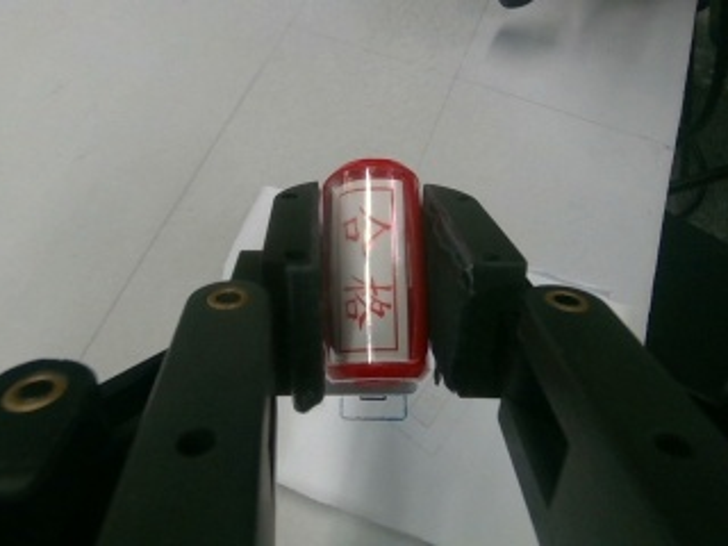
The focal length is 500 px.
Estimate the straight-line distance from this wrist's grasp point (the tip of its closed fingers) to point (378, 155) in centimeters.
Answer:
13.0

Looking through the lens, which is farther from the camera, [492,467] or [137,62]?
[137,62]

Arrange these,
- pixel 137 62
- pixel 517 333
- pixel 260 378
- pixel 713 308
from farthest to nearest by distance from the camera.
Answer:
pixel 713 308 → pixel 137 62 → pixel 517 333 → pixel 260 378

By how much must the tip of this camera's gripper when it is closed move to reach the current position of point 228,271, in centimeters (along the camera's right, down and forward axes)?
(-5.4, 0.4, 9.2)

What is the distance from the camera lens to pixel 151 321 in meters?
0.191

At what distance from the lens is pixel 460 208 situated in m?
0.104

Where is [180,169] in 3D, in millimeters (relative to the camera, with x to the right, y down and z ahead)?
(-83, -47, 219)

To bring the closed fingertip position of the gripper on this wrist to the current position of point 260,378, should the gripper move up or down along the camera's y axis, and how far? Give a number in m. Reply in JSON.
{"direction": "down", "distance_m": 0.018}

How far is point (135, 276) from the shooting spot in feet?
0.650

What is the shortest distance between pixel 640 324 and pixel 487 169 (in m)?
0.090

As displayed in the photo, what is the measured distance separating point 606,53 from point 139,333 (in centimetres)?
26.6

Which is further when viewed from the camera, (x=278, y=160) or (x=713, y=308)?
(x=713, y=308)

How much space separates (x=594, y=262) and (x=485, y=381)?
14.4 cm

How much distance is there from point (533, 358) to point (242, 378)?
0.143 feet

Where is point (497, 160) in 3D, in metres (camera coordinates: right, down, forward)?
(0.061, -0.052, 0.231)

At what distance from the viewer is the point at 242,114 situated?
0.233m

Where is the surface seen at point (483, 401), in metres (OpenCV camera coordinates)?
(0.043, 0.047, 0.184)

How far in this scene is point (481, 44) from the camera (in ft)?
0.858

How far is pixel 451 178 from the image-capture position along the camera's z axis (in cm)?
22.6

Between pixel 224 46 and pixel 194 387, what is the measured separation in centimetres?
23.7

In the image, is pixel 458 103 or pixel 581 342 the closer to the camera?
pixel 581 342

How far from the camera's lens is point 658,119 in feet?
0.811

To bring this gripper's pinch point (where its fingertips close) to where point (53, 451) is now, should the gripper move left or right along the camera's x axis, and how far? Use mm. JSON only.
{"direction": "left", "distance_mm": 32}

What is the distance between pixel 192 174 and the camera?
0.219 m

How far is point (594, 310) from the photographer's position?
0.079 meters

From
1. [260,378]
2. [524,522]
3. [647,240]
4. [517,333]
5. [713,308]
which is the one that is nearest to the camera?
[260,378]

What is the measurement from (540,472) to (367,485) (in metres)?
0.108
